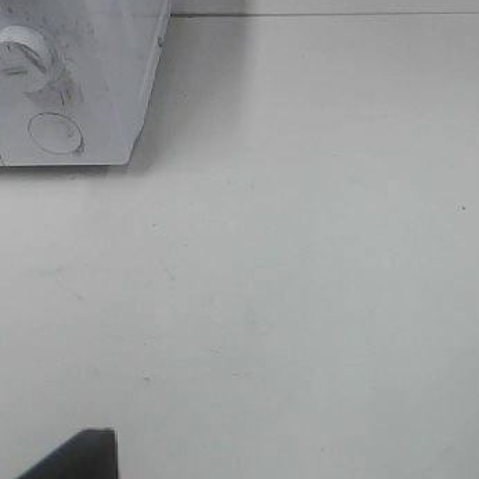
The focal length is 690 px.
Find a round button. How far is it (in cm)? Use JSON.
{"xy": [54, 133], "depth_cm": 49.2}
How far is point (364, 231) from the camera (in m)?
0.491
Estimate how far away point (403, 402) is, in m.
0.401
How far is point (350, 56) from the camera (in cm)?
63.7
